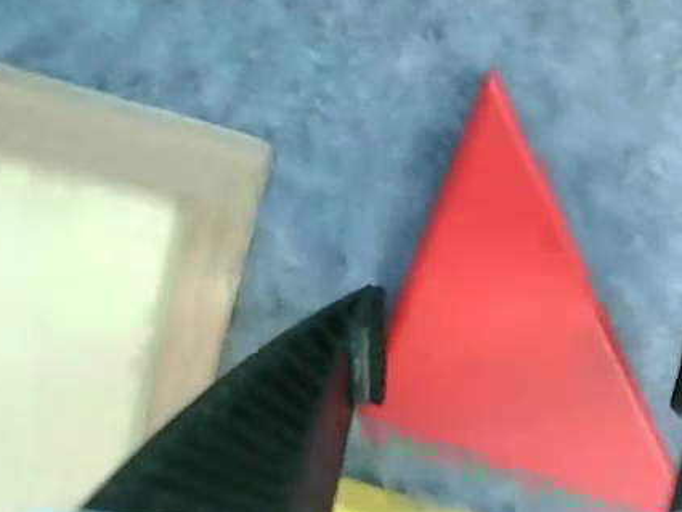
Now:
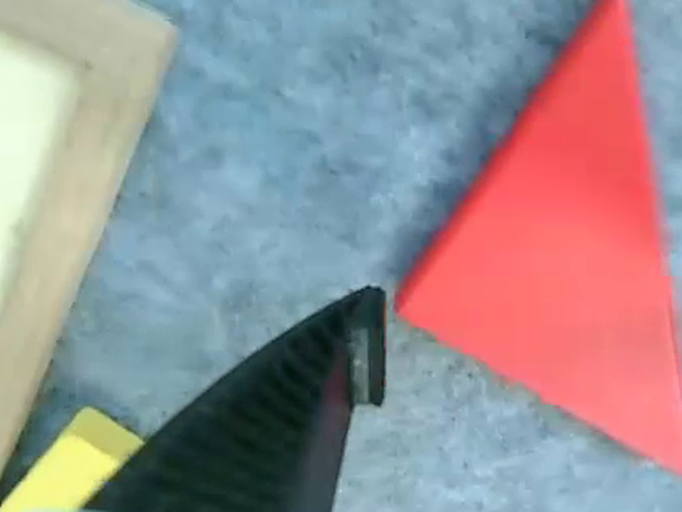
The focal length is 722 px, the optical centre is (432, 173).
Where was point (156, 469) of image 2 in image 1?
on the gripper
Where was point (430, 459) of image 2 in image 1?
out of view
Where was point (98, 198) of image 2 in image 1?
[216, 316]
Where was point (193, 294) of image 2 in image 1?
hidden
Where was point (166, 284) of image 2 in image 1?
hidden
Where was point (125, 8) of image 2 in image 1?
[218, 138]
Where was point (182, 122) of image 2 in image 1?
[282, 230]
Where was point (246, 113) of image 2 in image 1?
[341, 211]
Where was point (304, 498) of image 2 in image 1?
on the gripper
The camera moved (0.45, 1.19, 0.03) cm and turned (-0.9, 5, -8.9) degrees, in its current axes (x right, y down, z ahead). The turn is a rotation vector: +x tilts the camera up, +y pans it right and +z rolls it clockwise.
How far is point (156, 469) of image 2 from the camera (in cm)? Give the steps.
Match in image 1: it moves with the camera, so can't triangulate
Depth ~ 8.3 cm
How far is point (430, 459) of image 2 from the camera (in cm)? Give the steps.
Match in image 1: out of view, so can't triangulate
Depth ~ 15.3 cm
